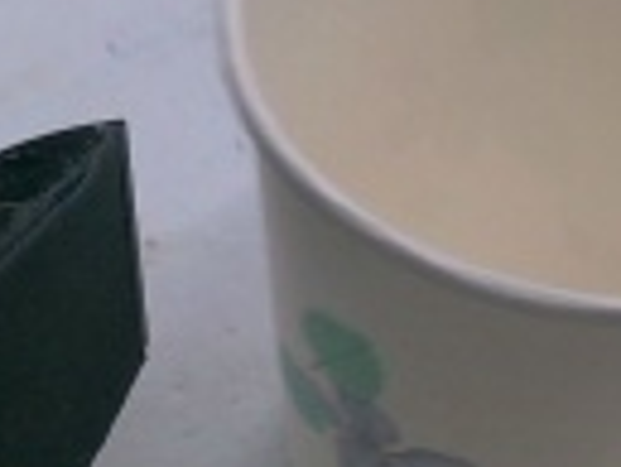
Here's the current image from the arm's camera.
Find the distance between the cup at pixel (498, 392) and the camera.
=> 9.1 cm
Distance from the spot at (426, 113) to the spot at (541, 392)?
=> 5.4 cm
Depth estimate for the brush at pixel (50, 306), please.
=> I can't find the brush in this picture.
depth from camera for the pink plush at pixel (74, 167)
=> I can't find the pink plush in this picture.
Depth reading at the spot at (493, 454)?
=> 10.2 cm
